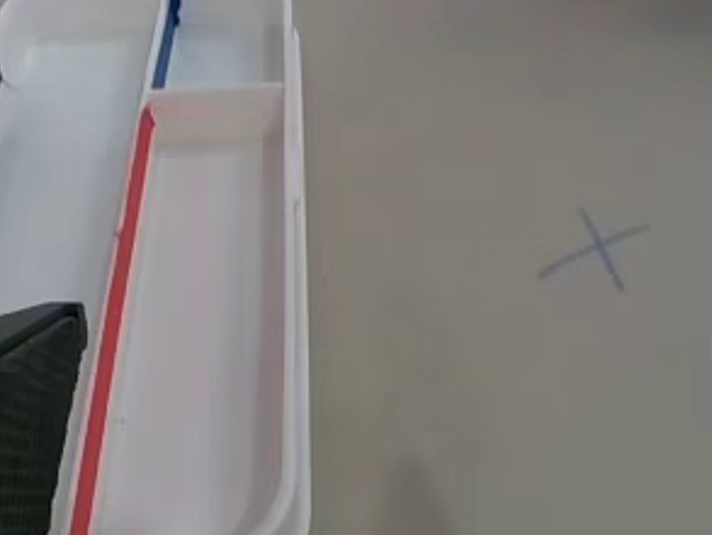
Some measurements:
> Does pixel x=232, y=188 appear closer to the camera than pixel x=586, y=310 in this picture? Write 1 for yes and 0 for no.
0
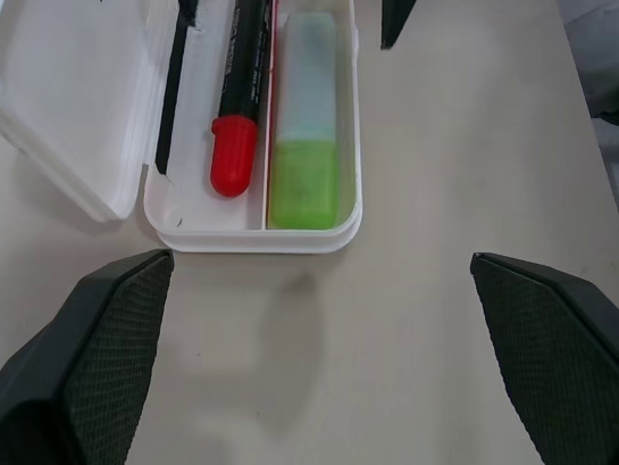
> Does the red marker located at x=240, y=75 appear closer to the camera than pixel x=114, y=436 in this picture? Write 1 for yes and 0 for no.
0
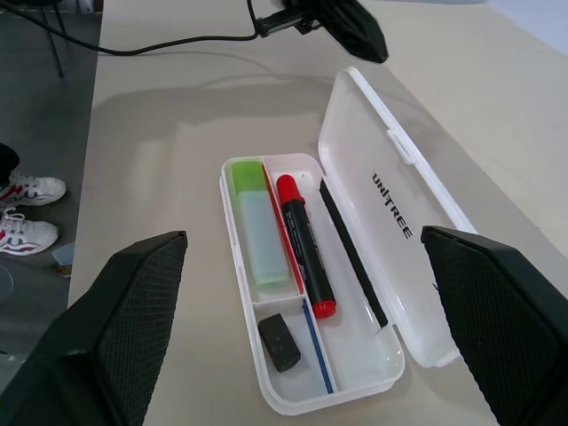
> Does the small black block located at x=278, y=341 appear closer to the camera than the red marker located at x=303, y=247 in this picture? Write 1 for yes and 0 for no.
1
